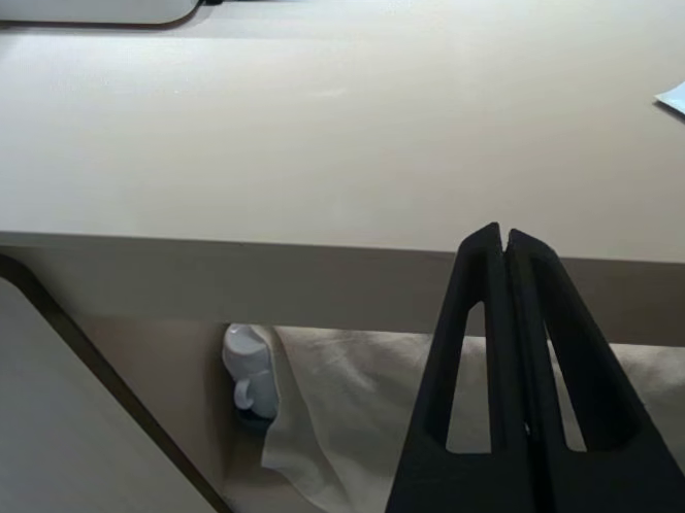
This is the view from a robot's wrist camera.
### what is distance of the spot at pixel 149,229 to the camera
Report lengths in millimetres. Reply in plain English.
That's 432 mm.

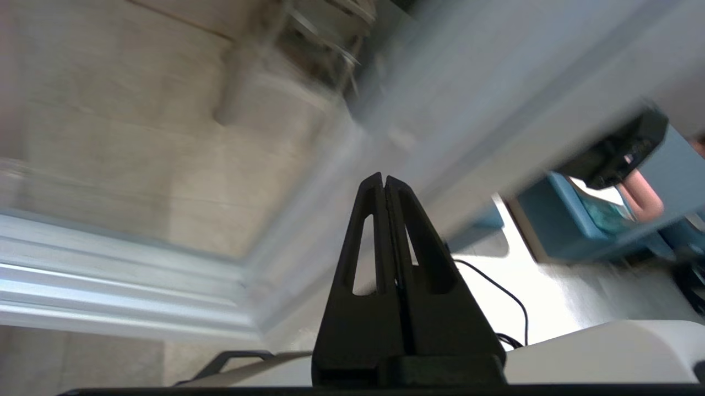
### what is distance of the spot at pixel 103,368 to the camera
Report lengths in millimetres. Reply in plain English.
That's 953 mm.

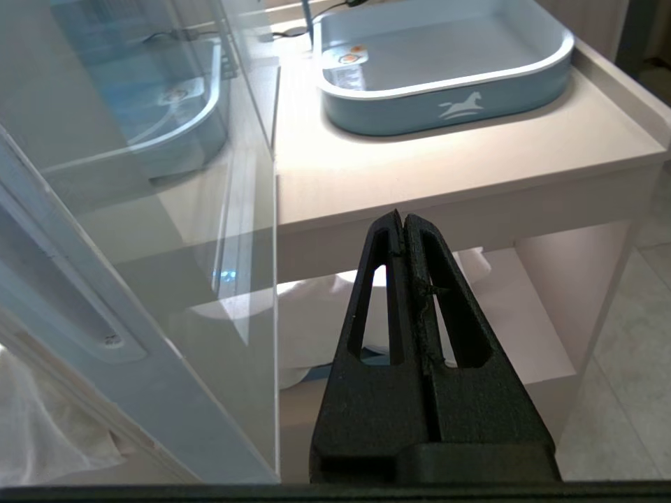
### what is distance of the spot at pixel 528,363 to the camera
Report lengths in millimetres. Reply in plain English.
That's 837 mm.

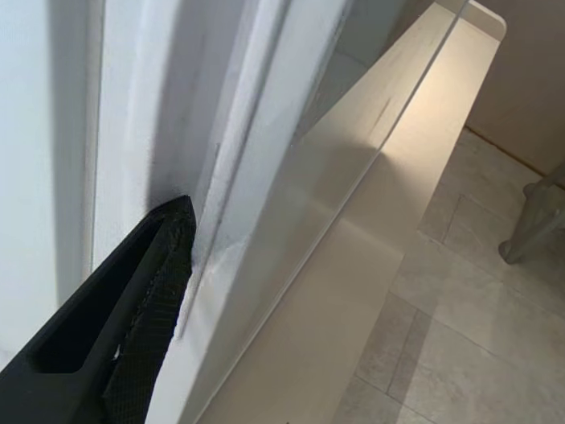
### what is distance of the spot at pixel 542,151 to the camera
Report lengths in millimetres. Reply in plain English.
That's 2134 mm.

